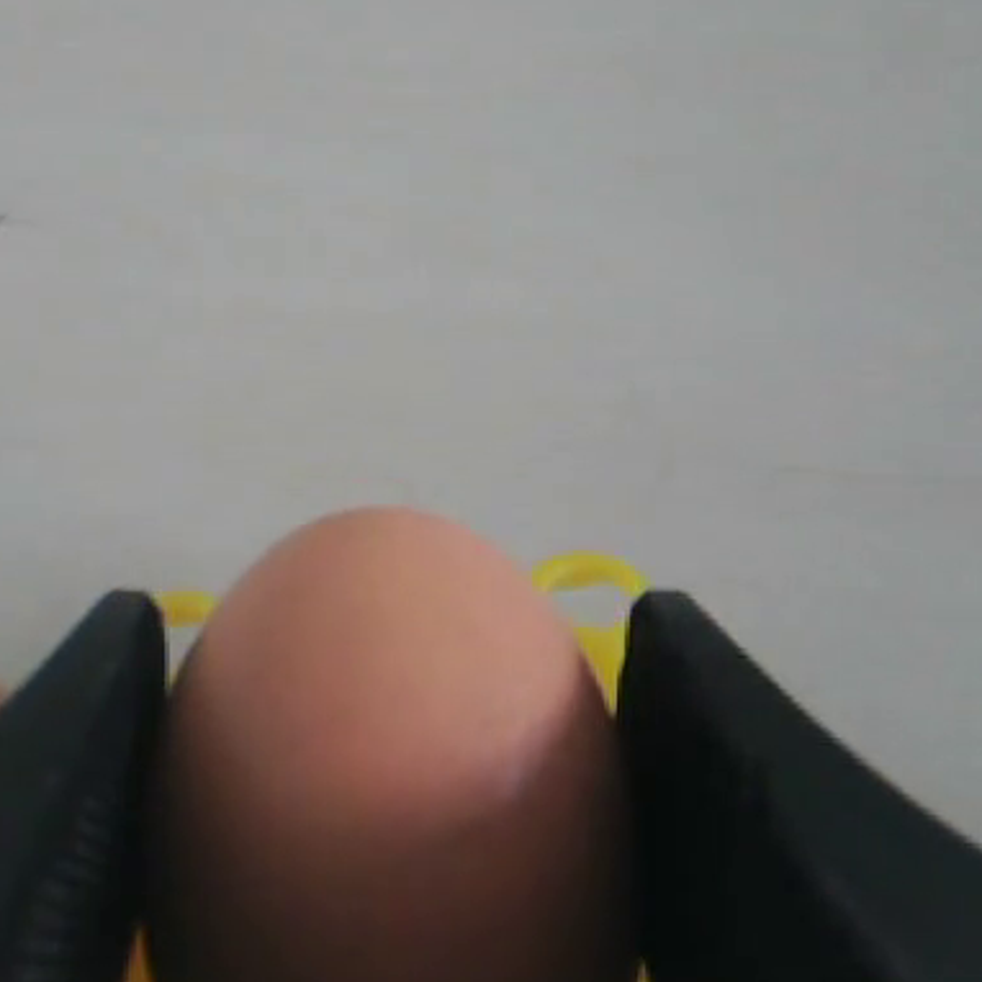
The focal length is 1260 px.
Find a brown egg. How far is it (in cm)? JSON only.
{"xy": [394, 839], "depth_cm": 8.9}
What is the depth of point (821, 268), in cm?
23.8
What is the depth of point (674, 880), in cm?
10.1
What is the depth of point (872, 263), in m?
0.238
